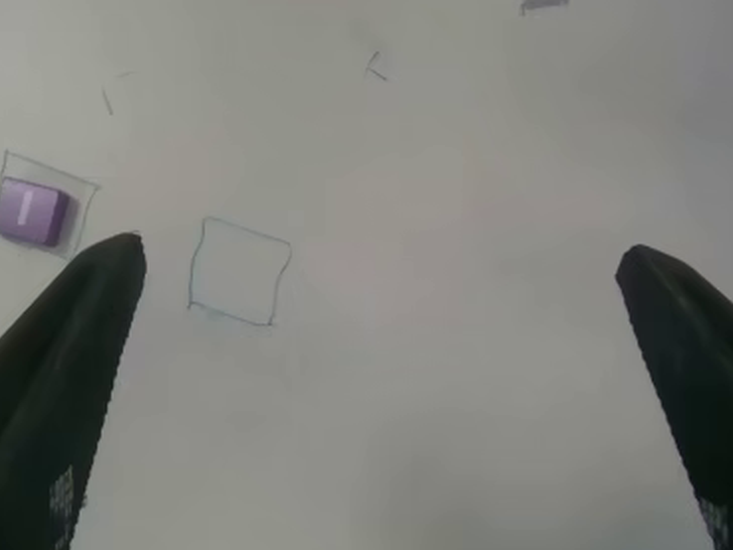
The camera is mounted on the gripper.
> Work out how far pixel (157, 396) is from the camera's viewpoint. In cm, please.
~33.5 cm
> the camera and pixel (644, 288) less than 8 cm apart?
no
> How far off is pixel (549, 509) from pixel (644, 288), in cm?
~27.4 cm
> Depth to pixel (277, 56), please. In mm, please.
~355 mm
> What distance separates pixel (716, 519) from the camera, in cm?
~9.8 cm
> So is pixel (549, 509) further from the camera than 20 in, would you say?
no
